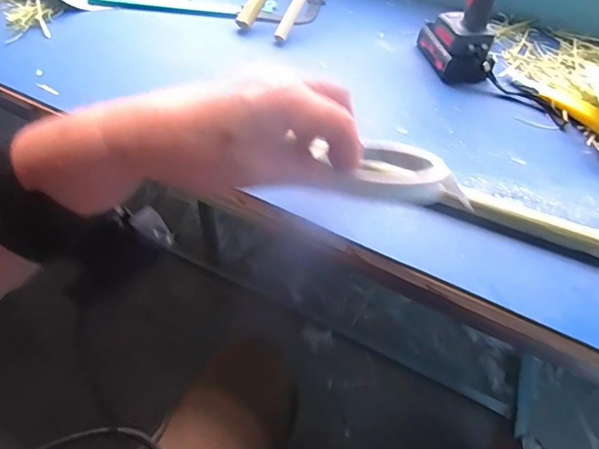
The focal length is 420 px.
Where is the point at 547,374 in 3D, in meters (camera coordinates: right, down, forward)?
(0.691, 0.412, 1.223)

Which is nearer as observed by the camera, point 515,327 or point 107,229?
point 107,229

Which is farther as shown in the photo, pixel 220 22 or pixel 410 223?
pixel 220 22

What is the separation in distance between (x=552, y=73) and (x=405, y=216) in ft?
1.331

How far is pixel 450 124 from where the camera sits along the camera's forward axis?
20.71 inches

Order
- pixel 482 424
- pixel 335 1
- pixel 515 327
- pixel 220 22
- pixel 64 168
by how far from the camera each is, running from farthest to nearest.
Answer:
pixel 482 424
pixel 335 1
pixel 220 22
pixel 515 327
pixel 64 168

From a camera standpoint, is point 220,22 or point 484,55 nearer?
point 484,55

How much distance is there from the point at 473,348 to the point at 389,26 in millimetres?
938

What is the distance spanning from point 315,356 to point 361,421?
7.69 inches

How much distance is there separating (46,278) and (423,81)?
1.090 meters

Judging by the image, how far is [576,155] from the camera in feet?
1.651

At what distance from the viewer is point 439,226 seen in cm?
41.5

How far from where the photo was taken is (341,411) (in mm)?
1133

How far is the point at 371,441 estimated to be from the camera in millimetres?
1075

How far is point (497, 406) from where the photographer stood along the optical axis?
1.129 metres

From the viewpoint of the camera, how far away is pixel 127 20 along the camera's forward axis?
0.626m

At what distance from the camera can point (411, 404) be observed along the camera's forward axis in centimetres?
109.2

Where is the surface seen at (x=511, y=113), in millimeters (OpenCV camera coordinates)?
(283, -151, 551)

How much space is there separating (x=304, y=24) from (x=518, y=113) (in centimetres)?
35.6

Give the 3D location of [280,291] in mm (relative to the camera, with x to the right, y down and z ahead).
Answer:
(-62, 206, 1343)

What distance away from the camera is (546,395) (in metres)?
1.211

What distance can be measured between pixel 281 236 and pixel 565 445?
0.959 meters

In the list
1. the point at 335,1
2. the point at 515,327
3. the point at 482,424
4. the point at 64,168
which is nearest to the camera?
the point at 64,168
